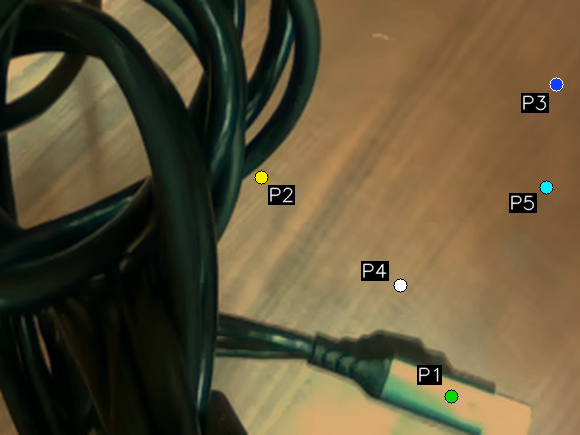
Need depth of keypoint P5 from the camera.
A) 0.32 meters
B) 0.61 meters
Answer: A) 0.32 meters
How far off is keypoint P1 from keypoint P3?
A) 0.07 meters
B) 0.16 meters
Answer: B) 0.16 meters
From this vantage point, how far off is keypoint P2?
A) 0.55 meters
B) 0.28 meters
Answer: B) 0.28 meters
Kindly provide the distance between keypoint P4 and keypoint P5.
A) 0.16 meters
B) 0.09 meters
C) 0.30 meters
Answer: B) 0.09 meters
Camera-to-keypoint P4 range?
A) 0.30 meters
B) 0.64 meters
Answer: A) 0.30 meters
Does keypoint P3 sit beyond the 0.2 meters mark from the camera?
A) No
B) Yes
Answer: B) Yes
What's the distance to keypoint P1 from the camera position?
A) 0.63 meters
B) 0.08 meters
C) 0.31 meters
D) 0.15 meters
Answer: C) 0.31 meters
